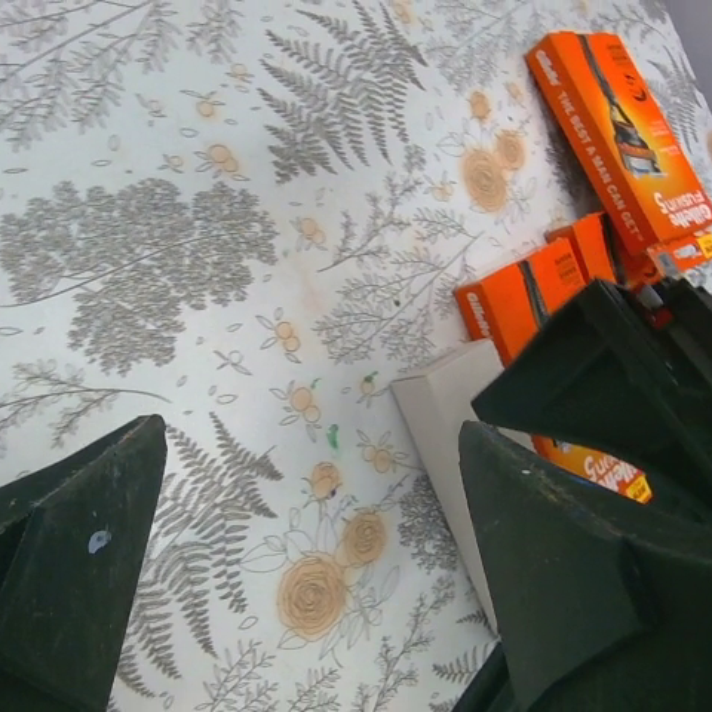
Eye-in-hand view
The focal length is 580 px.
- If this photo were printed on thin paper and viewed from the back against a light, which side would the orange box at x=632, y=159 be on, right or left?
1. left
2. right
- 1
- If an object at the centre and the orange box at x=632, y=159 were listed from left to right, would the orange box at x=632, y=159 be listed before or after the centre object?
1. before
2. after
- 2
